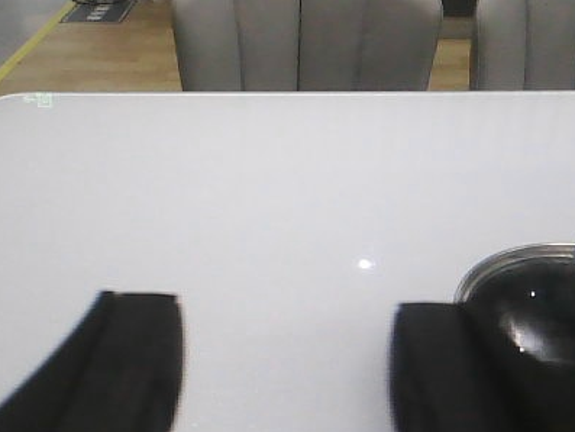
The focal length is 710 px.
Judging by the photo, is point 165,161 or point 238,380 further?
point 165,161

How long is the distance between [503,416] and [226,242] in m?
0.53

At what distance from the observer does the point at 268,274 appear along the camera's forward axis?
0.58m

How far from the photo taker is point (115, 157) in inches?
29.45

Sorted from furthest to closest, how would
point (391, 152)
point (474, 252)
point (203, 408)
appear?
point (391, 152), point (474, 252), point (203, 408)

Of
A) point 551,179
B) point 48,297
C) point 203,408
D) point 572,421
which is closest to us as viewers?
point 572,421

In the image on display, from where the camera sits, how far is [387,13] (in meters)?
1.22

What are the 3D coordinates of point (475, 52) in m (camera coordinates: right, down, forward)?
(0.319, -0.276, 1.188)

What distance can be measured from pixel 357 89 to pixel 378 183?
0.62 meters

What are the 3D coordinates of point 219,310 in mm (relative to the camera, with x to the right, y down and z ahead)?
(-52, 72, 545)

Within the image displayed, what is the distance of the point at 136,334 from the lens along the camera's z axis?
0.10 metres

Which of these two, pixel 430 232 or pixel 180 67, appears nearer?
pixel 430 232

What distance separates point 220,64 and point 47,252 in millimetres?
702

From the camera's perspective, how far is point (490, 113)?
85.0 cm

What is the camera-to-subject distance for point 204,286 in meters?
0.57

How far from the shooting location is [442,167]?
0.73 meters

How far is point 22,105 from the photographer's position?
0.85m

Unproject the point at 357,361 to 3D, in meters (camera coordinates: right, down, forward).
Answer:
(0.048, 0.100, 0.498)

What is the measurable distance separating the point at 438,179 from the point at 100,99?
430 millimetres

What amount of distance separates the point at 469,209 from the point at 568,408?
59.7 cm

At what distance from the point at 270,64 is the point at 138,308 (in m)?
1.22

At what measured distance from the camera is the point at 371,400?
46.9cm

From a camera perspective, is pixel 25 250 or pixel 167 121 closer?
pixel 25 250
